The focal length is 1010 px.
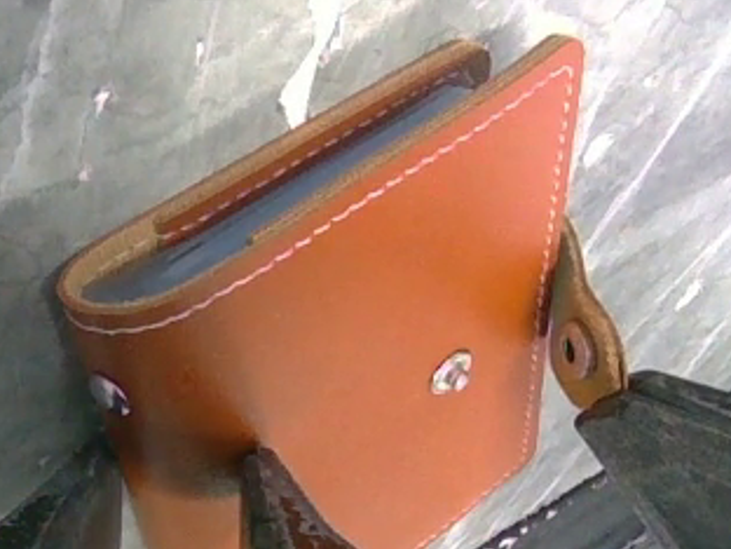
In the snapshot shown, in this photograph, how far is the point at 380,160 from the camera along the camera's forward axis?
0.130 meters

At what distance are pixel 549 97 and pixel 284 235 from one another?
4.6cm

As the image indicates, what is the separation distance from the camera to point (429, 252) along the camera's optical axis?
0.146m

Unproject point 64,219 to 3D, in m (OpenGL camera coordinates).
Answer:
(-0.035, 0.006, -0.115)

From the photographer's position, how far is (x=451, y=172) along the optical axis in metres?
0.139

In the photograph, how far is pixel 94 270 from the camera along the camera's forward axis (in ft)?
0.390

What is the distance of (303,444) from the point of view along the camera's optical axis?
0.151 meters

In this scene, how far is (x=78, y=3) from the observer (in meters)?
0.101

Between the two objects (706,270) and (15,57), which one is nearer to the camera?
(15,57)

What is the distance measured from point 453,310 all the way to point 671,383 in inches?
1.47

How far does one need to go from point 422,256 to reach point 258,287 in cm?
3.1

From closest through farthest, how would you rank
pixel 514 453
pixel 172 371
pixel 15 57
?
pixel 15 57 < pixel 172 371 < pixel 514 453

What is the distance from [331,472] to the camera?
6.36 inches

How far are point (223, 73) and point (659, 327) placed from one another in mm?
203

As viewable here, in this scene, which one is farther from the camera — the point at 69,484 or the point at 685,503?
the point at 685,503

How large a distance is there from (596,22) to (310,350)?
79 mm

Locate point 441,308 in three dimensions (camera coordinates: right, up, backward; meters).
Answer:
(0.011, -0.005, -0.157)

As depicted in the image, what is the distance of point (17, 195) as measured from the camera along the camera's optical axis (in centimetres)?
10.9

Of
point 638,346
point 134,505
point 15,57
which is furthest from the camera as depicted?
point 638,346

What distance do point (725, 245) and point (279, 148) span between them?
195mm

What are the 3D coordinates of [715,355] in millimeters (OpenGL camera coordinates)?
(115, -28, -357)

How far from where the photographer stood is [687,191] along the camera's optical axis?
0.250 meters

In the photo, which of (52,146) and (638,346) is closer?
(52,146)
